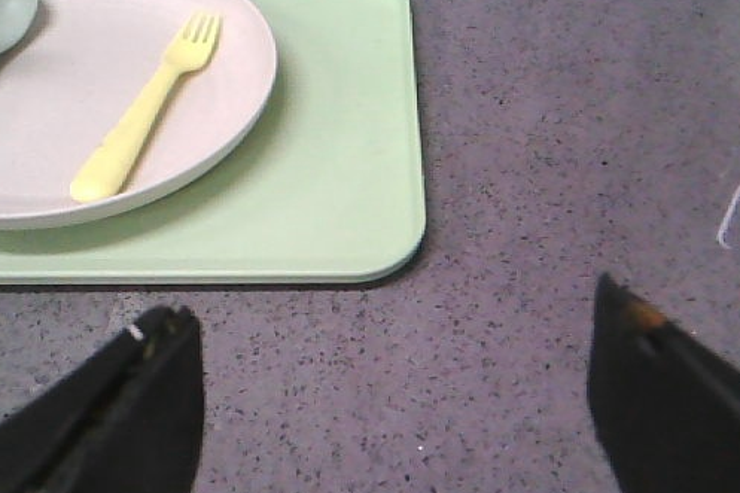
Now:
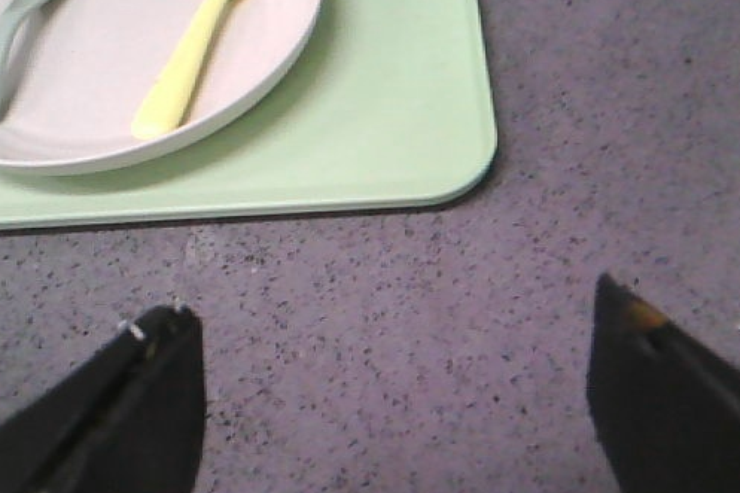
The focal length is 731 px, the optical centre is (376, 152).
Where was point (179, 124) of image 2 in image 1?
[119, 189]
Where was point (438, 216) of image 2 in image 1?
[365, 294]
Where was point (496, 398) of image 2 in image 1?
[407, 477]
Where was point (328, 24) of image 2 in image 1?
[277, 105]
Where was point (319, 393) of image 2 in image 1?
[231, 467]
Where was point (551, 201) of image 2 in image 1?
[473, 286]
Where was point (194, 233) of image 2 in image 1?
[120, 299]
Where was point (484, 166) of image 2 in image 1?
[413, 247]
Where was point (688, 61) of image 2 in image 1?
[605, 164]
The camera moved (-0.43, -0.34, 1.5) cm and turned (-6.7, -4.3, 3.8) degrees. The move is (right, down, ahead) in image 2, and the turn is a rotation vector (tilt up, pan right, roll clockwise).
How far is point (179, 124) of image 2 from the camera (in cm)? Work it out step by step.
Match in image 1: (119, 189)
Lens distortion: small
With the camera's turn undone = (119, 189) rotated by (6.7, 4.3, -3.8) degrees = (179, 118)
Disparity in y = 118 - 124 = -6 px, too small to triangulate
Estimated depth ≈ 36.0 cm
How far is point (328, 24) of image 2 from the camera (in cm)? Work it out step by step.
Match in image 1: (277, 105)
Lens distortion: small
With the camera's turn undone = (277, 105) rotated by (6.7, 4.3, -3.8) degrees = (326, 24)
Disparity in x = 326 - 328 = -2 px, too small to triangulate
Estimated depth ≈ 39.8 cm
